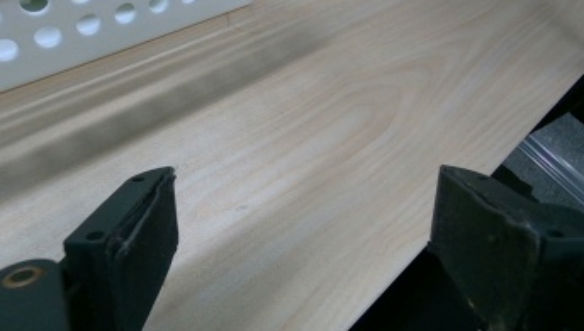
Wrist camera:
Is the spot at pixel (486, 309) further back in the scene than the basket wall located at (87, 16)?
no
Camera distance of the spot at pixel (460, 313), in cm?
about 22.8 centimetres
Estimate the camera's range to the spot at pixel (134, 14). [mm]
about 147 millimetres
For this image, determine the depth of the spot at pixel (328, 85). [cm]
about 18.5 centimetres
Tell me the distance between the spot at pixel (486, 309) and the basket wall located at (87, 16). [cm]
about 15.5 centimetres
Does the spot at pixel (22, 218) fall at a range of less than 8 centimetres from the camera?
no
